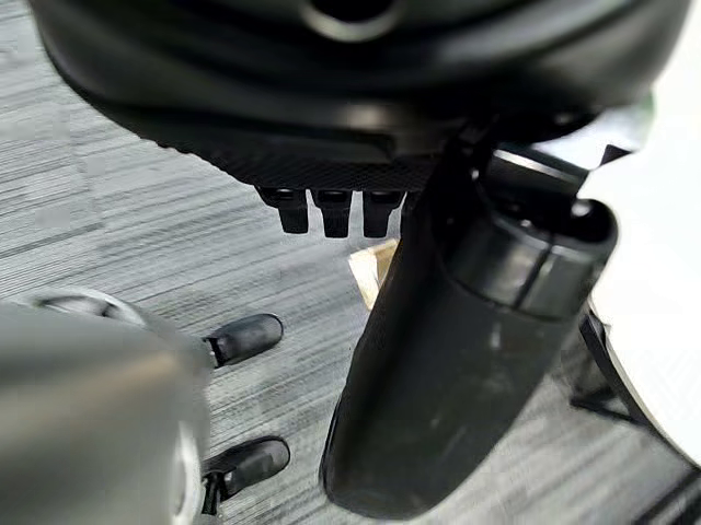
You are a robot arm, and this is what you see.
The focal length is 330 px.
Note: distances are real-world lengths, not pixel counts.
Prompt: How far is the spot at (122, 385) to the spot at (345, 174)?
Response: 159 mm

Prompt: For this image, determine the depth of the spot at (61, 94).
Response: 547 mm

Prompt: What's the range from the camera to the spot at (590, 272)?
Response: 46 mm

